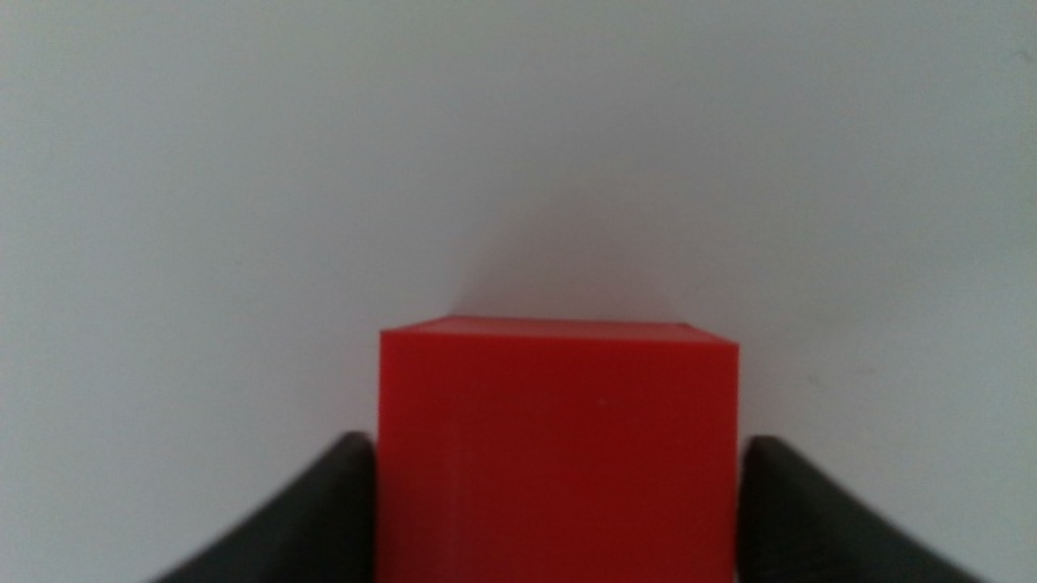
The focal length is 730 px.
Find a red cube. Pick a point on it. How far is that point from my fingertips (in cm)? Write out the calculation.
Where the fingertips would meet: pixel (559, 487), depth ≈ 11.9 cm
Red cube: pixel (559, 421), depth ≈ 10.7 cm
Ahead = object depth - fingertip depth = 10.7 - 11.9 = -1.2 cm
Right of the fingertips ≈ -0.1 cm
Down from the fingertips ≈ -1.3 cm
Straight-line distance = √(ahead² + right² + down²) = √((-1.2)² + (-0.1)² + (-1.3)²) = 1.8 cm
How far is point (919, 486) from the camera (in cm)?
15.4
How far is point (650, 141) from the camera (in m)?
0.159
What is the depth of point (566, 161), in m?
0.161
